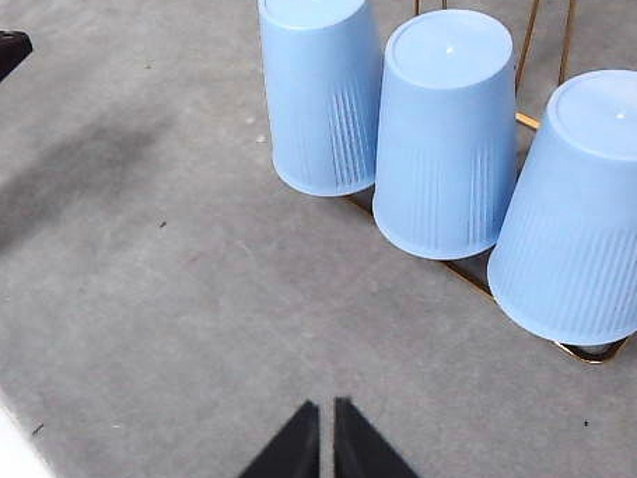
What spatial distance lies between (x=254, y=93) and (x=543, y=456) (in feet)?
1.13

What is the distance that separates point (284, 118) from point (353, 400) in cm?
16.1

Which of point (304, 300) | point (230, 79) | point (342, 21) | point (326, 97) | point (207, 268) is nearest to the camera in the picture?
point (342, 21)

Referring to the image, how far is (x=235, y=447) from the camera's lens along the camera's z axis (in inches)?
13.71

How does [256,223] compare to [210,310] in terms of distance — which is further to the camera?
[256,223]

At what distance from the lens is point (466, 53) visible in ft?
0.90

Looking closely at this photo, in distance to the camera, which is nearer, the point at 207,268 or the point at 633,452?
the point at 633,452

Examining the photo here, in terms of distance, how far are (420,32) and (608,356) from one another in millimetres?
198

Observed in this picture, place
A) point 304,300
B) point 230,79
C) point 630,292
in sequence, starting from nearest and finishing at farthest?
point 630,292 < point 304,300 < point 230,79

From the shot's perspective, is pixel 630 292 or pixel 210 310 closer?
pixel 630 292

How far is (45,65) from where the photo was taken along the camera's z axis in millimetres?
589

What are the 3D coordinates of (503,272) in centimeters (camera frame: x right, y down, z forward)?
(8.2, 1.5, 27.8)

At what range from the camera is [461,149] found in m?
0.28

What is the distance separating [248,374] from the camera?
0.37m

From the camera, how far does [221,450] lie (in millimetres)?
348

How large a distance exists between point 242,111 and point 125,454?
273 millimetres

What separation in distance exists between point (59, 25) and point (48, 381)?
1.244 ft

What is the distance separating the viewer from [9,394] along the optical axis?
0.40 m

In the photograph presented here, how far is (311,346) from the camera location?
0.38m

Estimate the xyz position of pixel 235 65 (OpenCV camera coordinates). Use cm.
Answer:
(-6.9, -14.6, 54.0)

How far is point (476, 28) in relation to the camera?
0.29 meters

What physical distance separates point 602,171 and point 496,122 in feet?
0.21

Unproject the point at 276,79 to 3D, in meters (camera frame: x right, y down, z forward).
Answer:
(-0.022, -0.083, 0.334)
